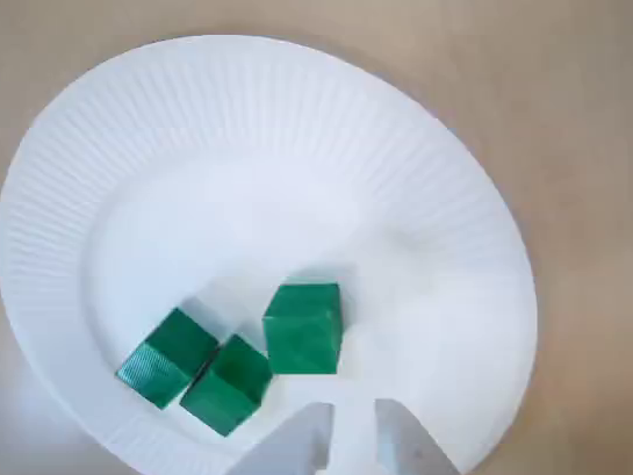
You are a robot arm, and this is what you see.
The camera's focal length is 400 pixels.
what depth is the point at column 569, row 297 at 5.2 inches
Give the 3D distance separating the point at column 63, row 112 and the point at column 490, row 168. 5.2 inches
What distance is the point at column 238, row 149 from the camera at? 4.9 inches
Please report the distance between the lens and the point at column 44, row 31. 4.8 inches
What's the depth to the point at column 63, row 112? 4.9 inches
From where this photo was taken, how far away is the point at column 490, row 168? 4.9 inches
